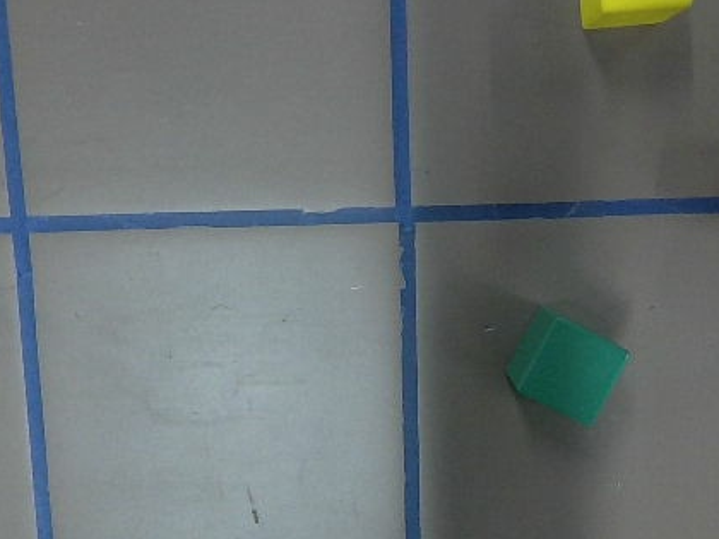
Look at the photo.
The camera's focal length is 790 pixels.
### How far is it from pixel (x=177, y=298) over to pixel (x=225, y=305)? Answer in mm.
30 mm.

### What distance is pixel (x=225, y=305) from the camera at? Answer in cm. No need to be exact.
50 cm.

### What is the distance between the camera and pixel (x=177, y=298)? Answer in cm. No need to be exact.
50 cm.

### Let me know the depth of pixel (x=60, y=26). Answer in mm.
486 mm.

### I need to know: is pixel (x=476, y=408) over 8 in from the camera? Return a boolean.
True

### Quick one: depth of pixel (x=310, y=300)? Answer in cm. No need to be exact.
50 cm.

